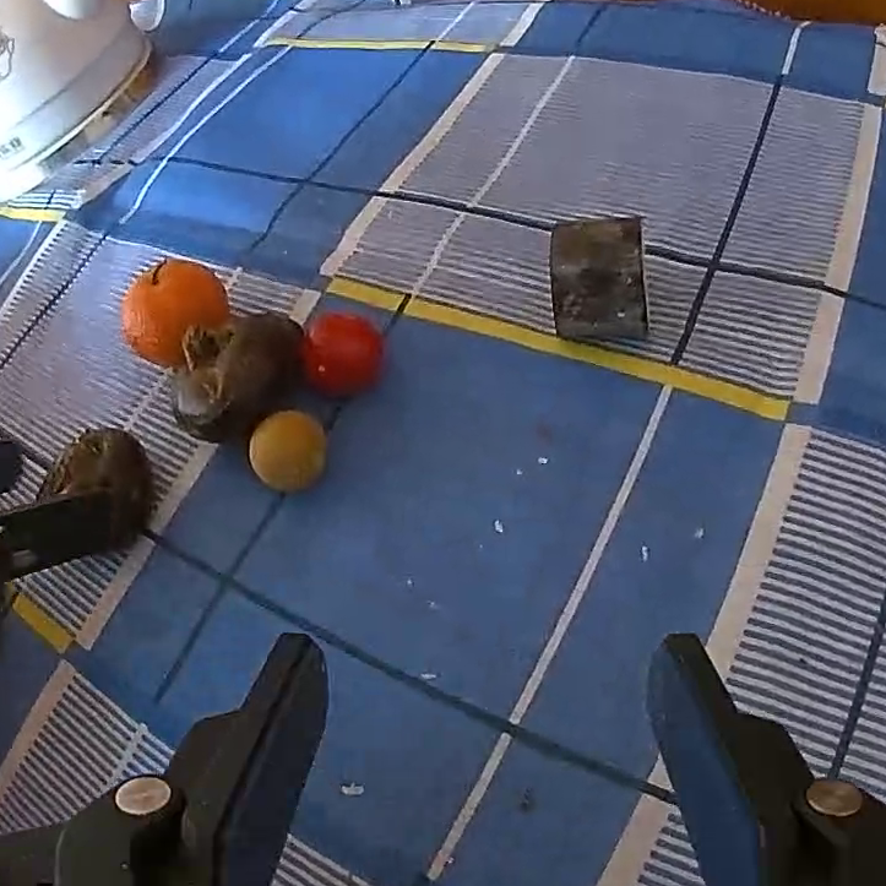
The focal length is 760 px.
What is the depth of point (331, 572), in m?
0.21
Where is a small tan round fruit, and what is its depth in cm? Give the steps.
Location: (288, 446)
Opposite edges: (287, 409), (287, 492)
Size in the image = 492 - 409 = 83 px
Actual size ≈ 2.4 cm
Distance from the camera = focal length × actual size / size in the image = 760 × 2.4 / 83 = 22.0 cm
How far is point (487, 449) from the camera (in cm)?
21.9
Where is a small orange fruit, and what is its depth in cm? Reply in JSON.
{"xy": [179, 297], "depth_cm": 24.2}
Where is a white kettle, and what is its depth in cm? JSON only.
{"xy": [15, 42], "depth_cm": 31.9}
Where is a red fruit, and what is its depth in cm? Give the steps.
Location: (342, 347)
Opposite edges: (342, 311), (342, 396)
Size in the image = 396 - 311 = 85 px
Actual size ≈ 2.6 cm
Distance from the camera = focal length × actual size / size in the image = 760 × 2.6 / 85 = 23.2 cm
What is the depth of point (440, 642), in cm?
19.2
